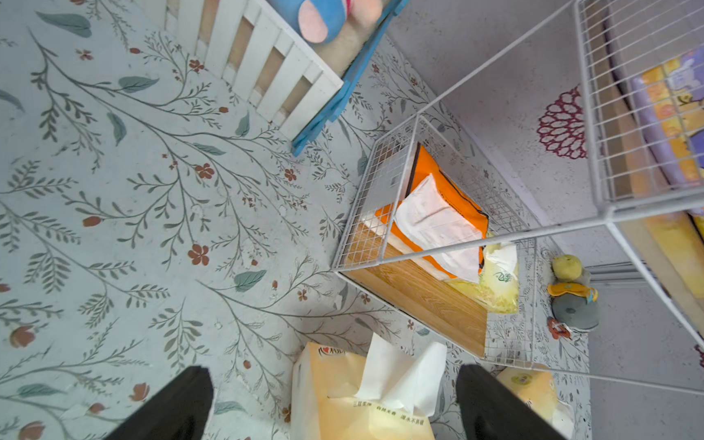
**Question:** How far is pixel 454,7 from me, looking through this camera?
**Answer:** 17.9 inches

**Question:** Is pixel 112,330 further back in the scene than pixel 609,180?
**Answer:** Yes

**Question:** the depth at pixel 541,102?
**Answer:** 20.5 inches

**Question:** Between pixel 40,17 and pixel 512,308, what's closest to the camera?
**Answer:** Pixel 40,17

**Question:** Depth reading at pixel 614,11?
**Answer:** 7.7 inches

